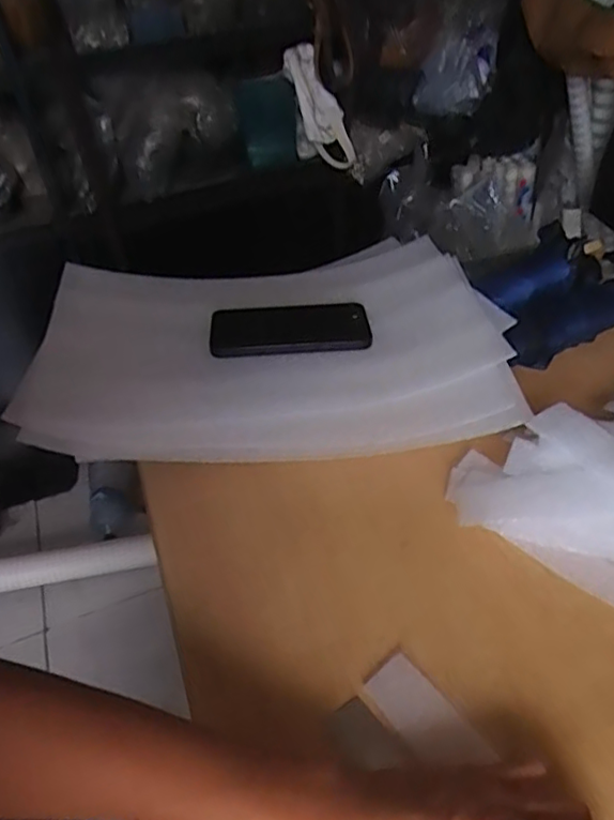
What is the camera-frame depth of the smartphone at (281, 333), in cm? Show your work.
Edges: (209, 334), (369, 325)
True size across the line of sight ≈ 15.7 cm
Size in pixels = √((369 - 209)² + (334 - 325)²) = 160 px
Focal length ≈ 650 px
Distance from the camera = focal length · true size / size in pixels = 650 · 15.7 / 160 = 63.8 cm
